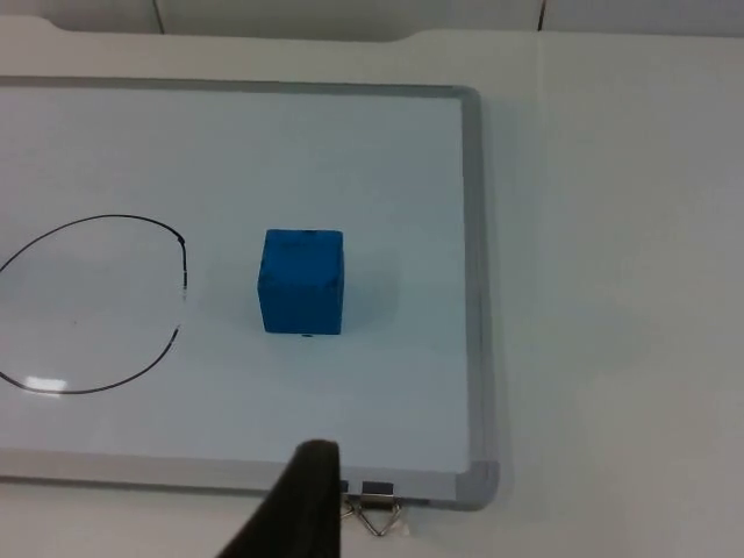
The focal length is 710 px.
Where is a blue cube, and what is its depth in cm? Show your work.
Location: (303, 283)
Opposite edges: (299, 334), (301, 230)
Span in pixels = √((301 - 299)² + (334 - 230)²) = 104 px
True span ≈ 6.8 cm
Depth = focal length × true span / span in pixels = 710 × 6.8 / 104 = 46.4 cm
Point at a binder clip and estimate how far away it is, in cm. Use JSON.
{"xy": [378, 503], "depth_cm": 39.8}
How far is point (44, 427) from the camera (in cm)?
43.1
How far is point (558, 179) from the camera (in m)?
0.565
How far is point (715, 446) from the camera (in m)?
0.413
